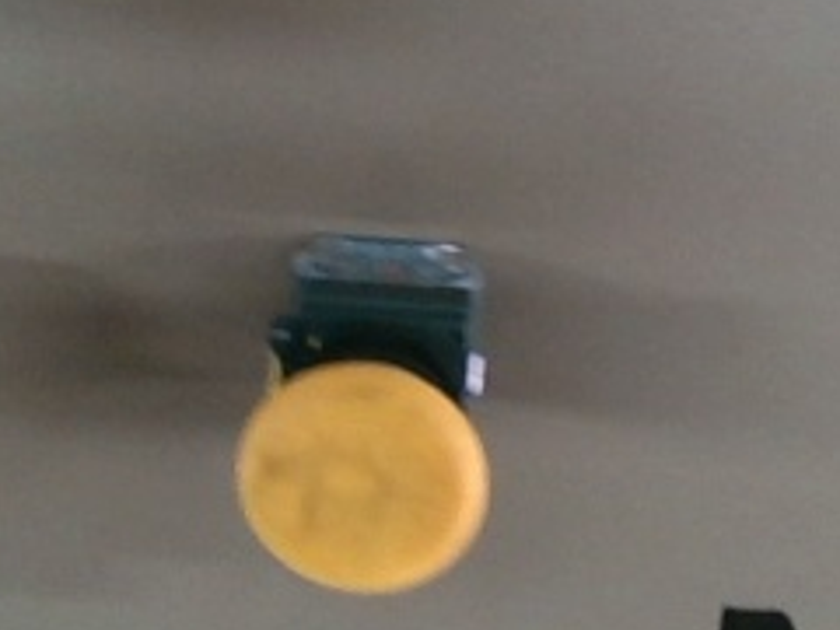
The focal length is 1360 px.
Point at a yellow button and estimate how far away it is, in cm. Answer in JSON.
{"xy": [362, 470], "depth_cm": 21.0}
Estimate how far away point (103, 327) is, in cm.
28.6
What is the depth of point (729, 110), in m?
0.277
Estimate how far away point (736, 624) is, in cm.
14.2
